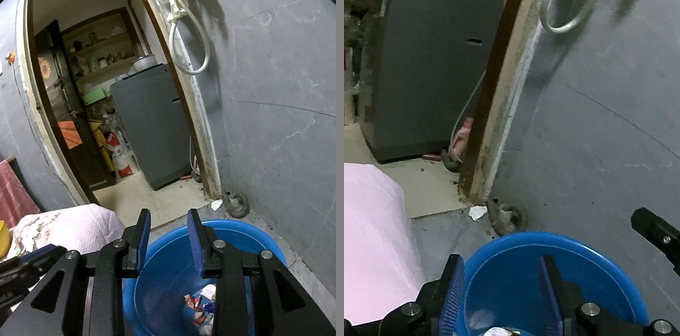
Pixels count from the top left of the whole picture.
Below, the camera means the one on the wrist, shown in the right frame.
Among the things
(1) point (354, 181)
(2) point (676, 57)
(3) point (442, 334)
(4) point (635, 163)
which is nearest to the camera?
(3) point (442, 334)

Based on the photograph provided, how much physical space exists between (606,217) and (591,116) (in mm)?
296

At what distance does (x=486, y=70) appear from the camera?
83.5 cm

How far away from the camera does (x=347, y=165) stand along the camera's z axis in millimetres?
239

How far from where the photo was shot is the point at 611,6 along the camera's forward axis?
575mm

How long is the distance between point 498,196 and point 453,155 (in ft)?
1.014

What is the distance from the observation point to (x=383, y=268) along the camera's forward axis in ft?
0.500

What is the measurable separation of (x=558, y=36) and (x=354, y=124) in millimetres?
1230

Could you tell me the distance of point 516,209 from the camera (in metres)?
0.956

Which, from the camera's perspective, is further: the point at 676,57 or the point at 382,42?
the point at 382,42

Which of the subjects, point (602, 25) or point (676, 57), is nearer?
point (676, 57)

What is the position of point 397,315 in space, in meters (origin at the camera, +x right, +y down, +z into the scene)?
(-0.039, 0.049, 0.068)

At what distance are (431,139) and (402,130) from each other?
0.155 metres

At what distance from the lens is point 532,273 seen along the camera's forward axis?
400 millimetres

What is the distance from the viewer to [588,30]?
0.654 metres

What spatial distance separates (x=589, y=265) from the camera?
36.9 centimetres

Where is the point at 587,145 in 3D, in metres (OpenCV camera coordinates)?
(0.223, -0.068, 0.713)
